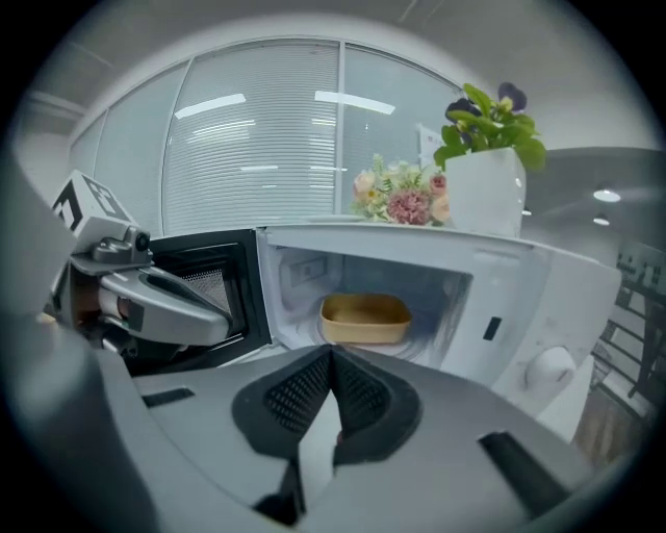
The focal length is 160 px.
the tan food container at x=364, y=319 distance to camera: 33cm
camera range to the spot at x=303, y=345: 26cm
depth to the spot at x=275, y=187: 75cm
depth to the spot at x=341, y=235: 16cm
depth at the spot at x=316, y=389: 9cm
the spot at x=291, y=154 z-depth: 72cm
the spot at x=309, y=199 depth value: 79cm
sensor-to-spot at x=317, y=359 distance: 9cm
